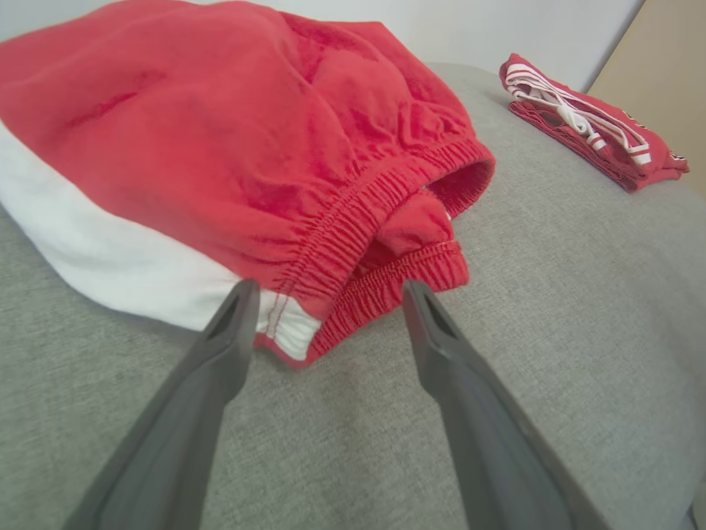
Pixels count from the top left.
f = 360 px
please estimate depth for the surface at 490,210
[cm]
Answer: 23.5 centimeters
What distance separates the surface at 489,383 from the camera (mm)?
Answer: 72 millimeters
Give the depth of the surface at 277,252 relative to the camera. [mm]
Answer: 111 millimeters
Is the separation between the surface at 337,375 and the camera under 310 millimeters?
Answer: yes
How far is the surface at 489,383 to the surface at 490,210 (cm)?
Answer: 18.3 centimeters
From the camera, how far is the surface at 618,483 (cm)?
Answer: 14.5 centimeters
